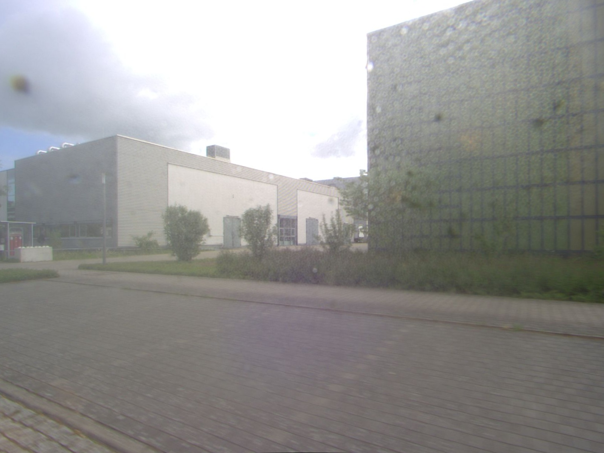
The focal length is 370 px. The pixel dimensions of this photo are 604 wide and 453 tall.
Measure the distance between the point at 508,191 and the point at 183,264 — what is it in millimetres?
13560

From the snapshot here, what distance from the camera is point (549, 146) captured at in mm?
13636

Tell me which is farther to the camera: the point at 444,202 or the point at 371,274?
the point at 444,202

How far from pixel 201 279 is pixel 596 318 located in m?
9.72

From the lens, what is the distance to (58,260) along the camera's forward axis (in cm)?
2060

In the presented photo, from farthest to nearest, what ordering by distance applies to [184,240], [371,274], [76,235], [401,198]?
1. [76,235]
2. [184,240]
3. [401,198]
4. [371,274]

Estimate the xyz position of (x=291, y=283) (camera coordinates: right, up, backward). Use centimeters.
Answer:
(-31, -157, -1058)

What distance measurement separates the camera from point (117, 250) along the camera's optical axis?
27227mm

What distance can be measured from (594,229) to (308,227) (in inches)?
1567

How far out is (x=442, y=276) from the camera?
892 centimetres

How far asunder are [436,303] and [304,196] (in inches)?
1723

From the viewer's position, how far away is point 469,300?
7.65 m

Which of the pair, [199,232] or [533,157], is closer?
[533,157]

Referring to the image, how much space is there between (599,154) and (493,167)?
3.25 m

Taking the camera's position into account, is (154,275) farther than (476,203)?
No

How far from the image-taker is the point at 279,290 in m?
9.26

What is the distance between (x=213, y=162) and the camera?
1423 inches

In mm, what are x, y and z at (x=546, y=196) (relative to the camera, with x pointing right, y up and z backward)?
(8968, 1046, -13641)

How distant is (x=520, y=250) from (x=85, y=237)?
1206 inches

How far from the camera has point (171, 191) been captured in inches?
1258

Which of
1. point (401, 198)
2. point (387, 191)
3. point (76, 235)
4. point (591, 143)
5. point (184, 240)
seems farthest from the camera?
point (76, 235)

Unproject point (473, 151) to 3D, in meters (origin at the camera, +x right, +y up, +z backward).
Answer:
(6.91, 2.91, -14.96)

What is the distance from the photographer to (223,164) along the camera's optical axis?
37344 mm
